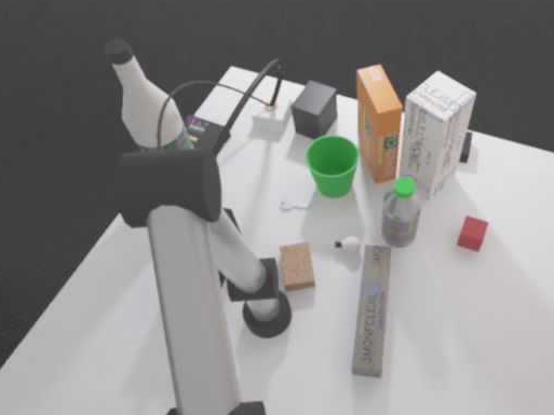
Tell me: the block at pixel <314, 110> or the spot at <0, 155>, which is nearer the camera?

the block at pixel <314, 110>

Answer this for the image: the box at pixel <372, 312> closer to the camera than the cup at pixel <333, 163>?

yes

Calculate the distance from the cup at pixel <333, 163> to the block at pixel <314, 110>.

9.8 cm

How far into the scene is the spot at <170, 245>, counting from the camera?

33.6 cm

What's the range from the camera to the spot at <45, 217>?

190.2 cm

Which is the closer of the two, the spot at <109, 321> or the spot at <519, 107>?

the spot at <109, 321>

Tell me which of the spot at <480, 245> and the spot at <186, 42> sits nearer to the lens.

the spot at <480, 245>

